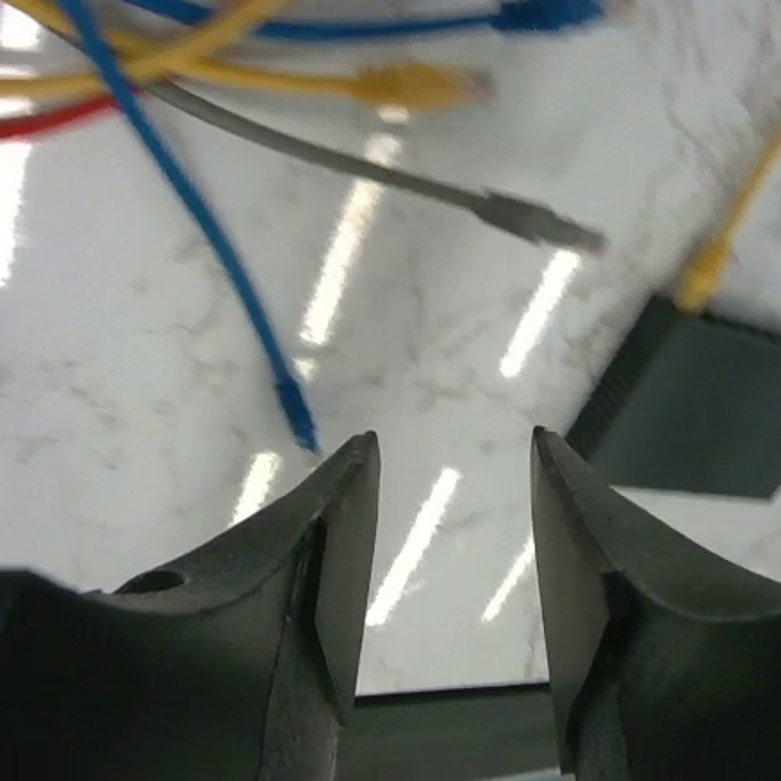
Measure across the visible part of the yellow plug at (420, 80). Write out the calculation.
Real size ≈ 1.4 cm
Edges: (420, 63), (420, 109)
Size in pixels = 109 − 63 = 46 px
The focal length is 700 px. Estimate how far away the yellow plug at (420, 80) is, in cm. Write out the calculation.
Distance from the camera = focal length × real size ÷ size in pixels = 700 × 1.4 ÷ 46 = 21.3 cm
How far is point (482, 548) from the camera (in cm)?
39.8
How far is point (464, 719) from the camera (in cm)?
50.2
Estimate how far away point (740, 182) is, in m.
0.310
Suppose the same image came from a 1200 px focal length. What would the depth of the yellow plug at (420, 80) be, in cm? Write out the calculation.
Distance from the camera = focal length × real size ÷ size in pixels = 1200 × 1.4 ÷ 46 = 36.5 cm
